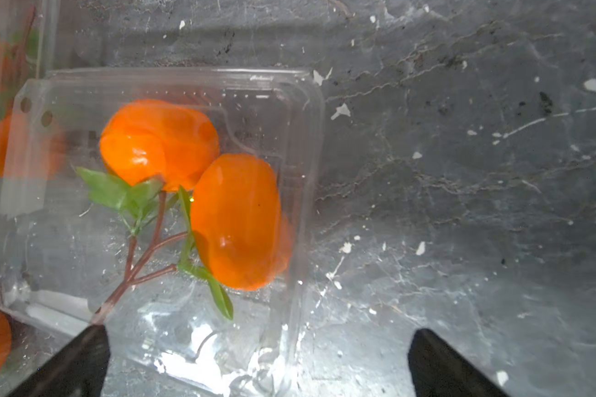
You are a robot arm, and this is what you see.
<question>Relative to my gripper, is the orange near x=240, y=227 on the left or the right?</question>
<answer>To reach the orange near x=240, y=227, the hand has to go left.</answer>
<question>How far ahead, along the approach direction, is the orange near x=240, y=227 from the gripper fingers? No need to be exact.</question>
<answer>The gripper's remaining advance to be level with the orange near x=240, y=227 is 6 cm.</answer>
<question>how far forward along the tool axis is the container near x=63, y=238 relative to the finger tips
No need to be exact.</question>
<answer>Along the tool axis, the container near x=63, y=238 sits beyond the tool tip by 14 cm.</answer>
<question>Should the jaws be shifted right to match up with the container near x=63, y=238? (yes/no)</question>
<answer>No.</answer>
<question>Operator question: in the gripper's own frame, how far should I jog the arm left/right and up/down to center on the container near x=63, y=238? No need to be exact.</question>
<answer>To center the container near x=63, y=238 on the tool axis, the gripper moves 17 cm left and 7 cm down.</answer>
